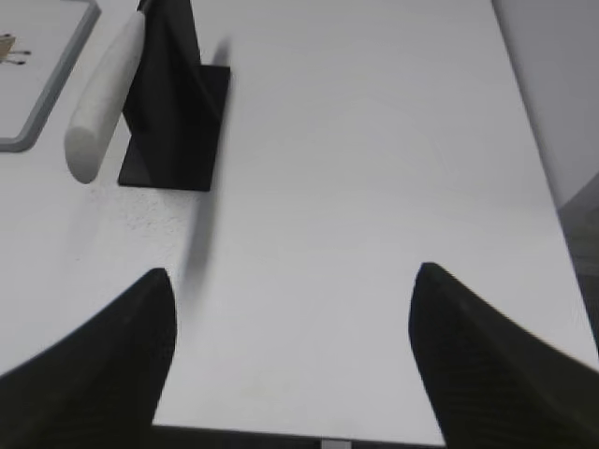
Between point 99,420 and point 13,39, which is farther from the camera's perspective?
point 13,39

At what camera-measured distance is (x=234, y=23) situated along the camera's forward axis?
51.8cm

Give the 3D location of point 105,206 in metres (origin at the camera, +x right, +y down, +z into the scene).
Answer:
(-0.164, -0.001, 0.386)

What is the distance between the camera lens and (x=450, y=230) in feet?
1.281

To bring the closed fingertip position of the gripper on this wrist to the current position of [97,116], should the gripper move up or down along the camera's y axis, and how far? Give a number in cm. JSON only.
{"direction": "up", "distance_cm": 7.4}

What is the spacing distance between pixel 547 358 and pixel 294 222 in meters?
0.315

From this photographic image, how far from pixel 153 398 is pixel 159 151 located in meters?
0.277

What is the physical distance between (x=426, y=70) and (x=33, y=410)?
49.3 centimetres

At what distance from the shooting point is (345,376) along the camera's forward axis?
325 mm

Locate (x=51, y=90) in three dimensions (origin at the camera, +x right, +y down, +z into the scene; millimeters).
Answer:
(-240, -113, 445)

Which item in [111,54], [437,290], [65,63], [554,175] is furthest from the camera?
[65,63]

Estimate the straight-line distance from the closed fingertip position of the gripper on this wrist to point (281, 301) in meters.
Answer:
0.235

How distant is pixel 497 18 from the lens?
1.839 feet

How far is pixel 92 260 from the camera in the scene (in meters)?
0.361

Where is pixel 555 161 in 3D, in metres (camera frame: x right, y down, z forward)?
(0.234, -0.042, 0.426)

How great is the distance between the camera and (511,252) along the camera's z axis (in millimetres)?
383

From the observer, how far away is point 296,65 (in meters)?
0.487

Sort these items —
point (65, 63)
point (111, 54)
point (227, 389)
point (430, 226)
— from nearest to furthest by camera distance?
point (111, 54)
point (227, 389)
point (430, 226)
point (65, 63)

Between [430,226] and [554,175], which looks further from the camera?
[554,175]

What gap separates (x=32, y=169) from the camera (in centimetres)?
40.2

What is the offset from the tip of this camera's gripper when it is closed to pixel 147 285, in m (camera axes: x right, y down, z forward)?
(-0.034, -0.008, -0.017)

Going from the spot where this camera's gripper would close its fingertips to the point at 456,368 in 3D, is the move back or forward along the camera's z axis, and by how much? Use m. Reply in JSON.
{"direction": "back", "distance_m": 0.027}

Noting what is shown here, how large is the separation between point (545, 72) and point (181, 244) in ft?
1.257

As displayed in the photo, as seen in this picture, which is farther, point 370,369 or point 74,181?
point 74,181

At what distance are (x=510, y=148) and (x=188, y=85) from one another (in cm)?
30.4

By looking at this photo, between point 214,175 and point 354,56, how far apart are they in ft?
0.692

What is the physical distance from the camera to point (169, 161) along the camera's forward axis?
1.249 feet
